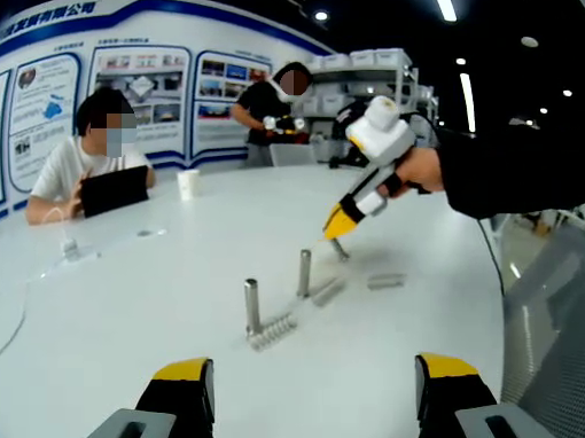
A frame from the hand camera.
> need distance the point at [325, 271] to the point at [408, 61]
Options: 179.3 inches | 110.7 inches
110.7 inches
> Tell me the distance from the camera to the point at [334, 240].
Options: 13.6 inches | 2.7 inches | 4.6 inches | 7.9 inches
13.6 inches
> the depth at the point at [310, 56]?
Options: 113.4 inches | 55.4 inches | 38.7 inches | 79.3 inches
113.4 inches
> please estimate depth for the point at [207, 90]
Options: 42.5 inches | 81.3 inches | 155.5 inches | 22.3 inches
81.3 inches
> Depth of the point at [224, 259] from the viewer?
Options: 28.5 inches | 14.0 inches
14.0 inches
